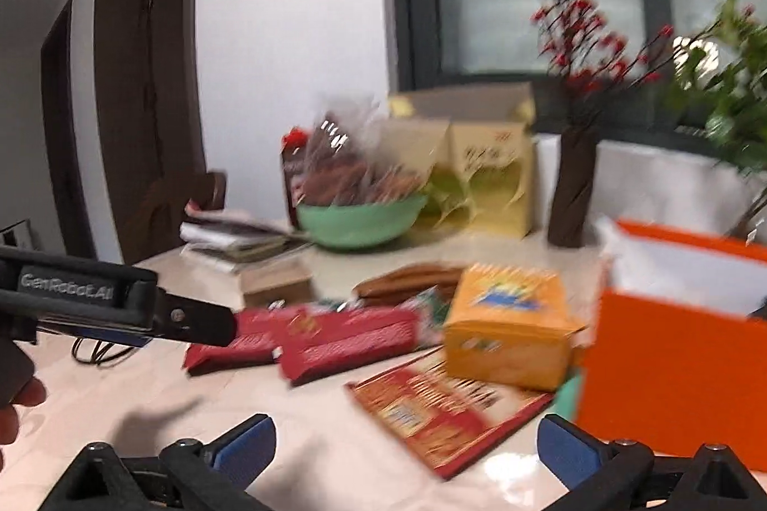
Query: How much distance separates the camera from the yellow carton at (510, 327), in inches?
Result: about 9.6 in
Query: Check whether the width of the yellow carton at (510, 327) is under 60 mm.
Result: no
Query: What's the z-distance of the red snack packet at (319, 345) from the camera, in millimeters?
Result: about 308 mm
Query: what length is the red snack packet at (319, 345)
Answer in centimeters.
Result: about 11.4 cm
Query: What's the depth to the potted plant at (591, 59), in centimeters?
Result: about 38.0 cm
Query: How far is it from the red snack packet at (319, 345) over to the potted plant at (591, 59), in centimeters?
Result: about 43.2 cm
